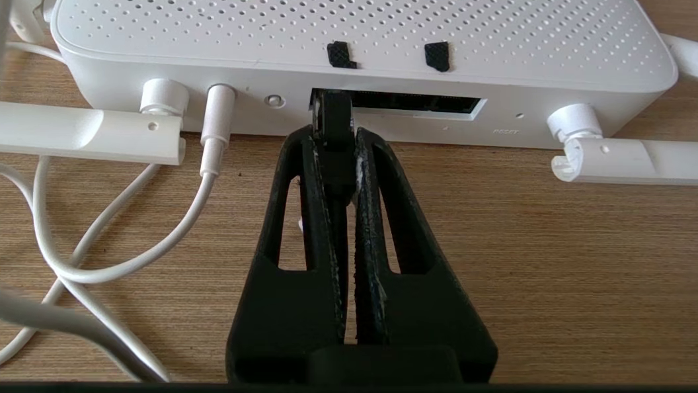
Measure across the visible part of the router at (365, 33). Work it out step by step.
Physical size ≈ 20.0 cm
Endpoints: (51, 33), (659, 33)
Size in pixels = 659 − 51 = 608 px
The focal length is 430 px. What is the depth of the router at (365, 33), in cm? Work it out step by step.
Depth = focal length × physical size / size in pixels = 430 × 20.0 / 608 = 14.1 cm
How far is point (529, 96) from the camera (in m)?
0.133
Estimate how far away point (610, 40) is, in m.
0.142
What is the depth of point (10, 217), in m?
0.127
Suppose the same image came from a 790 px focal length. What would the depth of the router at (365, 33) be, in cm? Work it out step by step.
Depth = focal length × physical size / size in pixels = 790 × 20.0 / 608 = 26.0 cm
